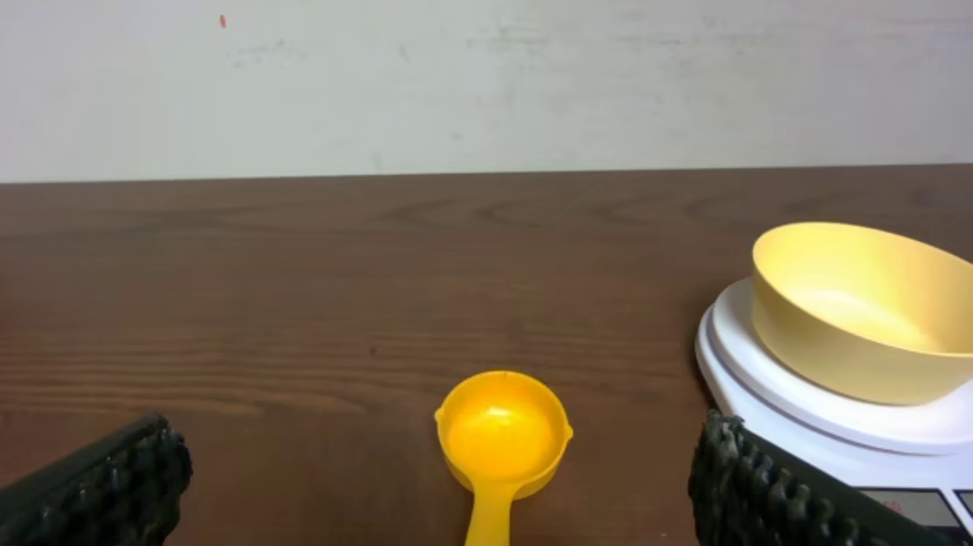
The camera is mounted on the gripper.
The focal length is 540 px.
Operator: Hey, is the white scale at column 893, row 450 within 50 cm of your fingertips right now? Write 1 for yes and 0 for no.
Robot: 1
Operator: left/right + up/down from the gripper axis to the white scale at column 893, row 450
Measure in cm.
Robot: Shift 22.0 cm right and 12.5 cm down.
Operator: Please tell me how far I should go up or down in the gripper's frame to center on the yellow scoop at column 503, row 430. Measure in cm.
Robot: Move the gripper 13.7 cm down.
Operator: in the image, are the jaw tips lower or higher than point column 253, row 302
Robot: In the image, the jaw tips appear lower than point column 253, row 302.
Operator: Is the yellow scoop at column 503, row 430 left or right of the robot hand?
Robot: The yellow scoop at column 503, row 430? right.
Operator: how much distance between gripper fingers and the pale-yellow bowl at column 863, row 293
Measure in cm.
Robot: 34.5 cm in a straight line.
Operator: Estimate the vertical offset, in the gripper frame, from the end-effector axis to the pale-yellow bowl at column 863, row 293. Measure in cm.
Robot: Move the gripper 8.9 cm down.
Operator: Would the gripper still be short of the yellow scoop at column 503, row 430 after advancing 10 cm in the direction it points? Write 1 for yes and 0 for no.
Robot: 1
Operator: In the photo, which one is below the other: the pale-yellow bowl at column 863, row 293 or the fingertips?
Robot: In the photo, the fingertips are below the pale-yellow bowl at column 863, row 293.
